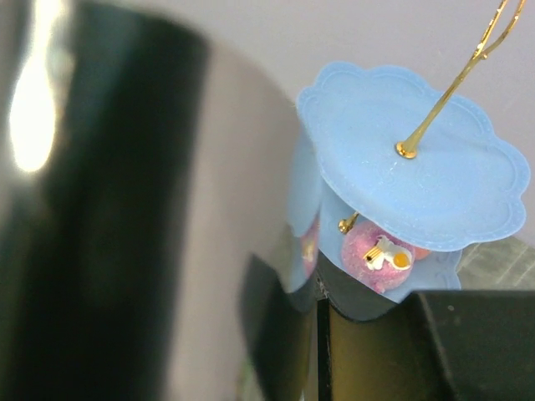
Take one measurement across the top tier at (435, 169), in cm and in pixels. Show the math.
Real span ≈ 15.0 cm
Endpoints: (297, 101), (525, 214)
Apparent span = sqrt((525 - 297)^2 + (214 - 101)^2) = 254 px
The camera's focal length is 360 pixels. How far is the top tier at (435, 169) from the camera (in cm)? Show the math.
Distance = focal length * real span / apparent span = 360 * 15.0 / 254 = 21.3 cm
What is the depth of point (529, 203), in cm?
45.3
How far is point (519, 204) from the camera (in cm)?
21.4
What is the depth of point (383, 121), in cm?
25.2
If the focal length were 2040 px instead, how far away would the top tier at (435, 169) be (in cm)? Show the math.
Distance = focal length * real span / apparent span = 2040 * 15.0 / 254 = 120.5 cm
